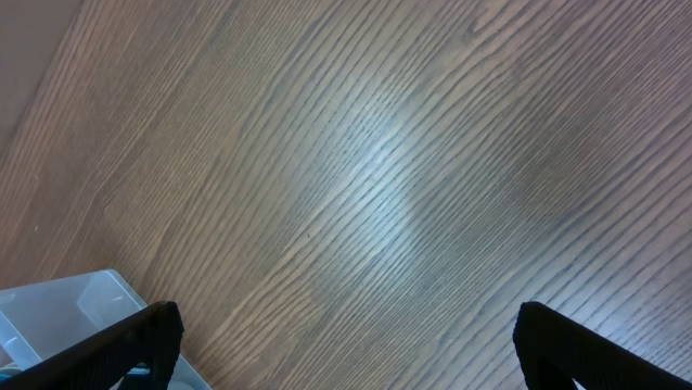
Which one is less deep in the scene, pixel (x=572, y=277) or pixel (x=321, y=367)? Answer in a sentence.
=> Of pixel (x=572, y=277) and pixel (x=321, y=367), the shallower in depth is pixel (x=572, y=277).
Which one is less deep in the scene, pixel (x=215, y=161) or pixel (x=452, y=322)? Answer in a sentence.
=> Of pixel (x=215, y=161) and pixel (x=452, y=322), the shallower in depth is pixel (x=452, y=322).
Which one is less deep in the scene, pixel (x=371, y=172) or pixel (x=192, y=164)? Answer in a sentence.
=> Of pixel (x=371, y=172) and pixel (x=192, y=164), the shallower in depth is pixel (x=371, y=172).
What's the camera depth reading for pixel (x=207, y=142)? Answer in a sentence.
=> The z-distance from the camera to pixel (x=207, y=142) is 0.382 m.
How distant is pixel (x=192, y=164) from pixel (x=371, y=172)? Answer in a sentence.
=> From pixel (x=371, y=172) to pixel (x=192, y=164) it is 0.204 m.
